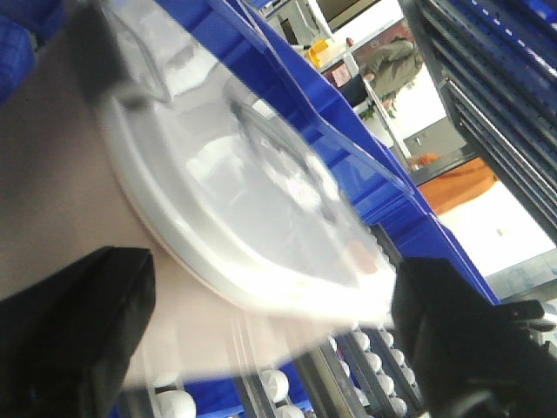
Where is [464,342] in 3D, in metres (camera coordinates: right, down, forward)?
(0.038, 0.030, 0.084)

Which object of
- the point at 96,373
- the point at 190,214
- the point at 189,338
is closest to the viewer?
the point at 96,373

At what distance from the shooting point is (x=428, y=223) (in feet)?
3.23

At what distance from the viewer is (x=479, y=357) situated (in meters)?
0.08

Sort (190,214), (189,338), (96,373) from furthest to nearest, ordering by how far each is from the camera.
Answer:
(189,338), (190,214), (96,373)

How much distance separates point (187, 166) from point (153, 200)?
25 mm

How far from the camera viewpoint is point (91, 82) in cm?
20.0

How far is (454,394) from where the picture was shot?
7.8 centimetres

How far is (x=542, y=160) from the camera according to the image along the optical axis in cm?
119.5

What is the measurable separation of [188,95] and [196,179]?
8.0 cm

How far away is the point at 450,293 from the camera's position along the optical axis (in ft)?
0.33

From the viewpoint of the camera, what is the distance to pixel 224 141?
26.5 cm

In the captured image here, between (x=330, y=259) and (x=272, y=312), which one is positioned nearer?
(x=272, y=312)

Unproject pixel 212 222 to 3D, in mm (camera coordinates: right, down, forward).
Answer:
(-26, 15, 196)

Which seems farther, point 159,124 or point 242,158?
point 242,158

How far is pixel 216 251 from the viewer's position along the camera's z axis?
197 mm

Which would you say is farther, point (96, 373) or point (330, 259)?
point (330, 259)

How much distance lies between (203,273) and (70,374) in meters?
0.12

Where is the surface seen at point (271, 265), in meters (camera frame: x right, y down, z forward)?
(0.002, 0.039, 0.219)

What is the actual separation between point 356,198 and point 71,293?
2.764 ft

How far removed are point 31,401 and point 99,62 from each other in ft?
0.55

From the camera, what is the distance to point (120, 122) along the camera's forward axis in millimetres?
189
